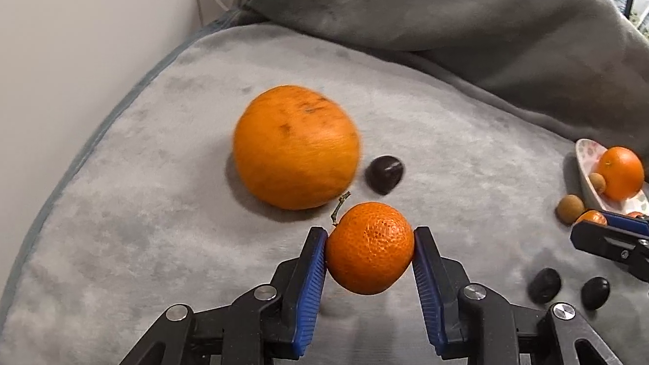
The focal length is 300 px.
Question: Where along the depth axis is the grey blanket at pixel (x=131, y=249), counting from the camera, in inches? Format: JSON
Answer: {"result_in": 4.4}

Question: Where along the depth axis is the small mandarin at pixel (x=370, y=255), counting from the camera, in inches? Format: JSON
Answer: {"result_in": 3.9}

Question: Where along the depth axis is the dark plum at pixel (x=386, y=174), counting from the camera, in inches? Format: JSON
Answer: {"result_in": 7.5}

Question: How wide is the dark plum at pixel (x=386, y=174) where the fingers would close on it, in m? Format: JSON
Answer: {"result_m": 0.027}

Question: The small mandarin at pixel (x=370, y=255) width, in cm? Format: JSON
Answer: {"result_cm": 3.0}

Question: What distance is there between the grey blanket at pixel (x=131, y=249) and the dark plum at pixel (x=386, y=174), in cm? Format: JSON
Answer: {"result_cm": 15.7}

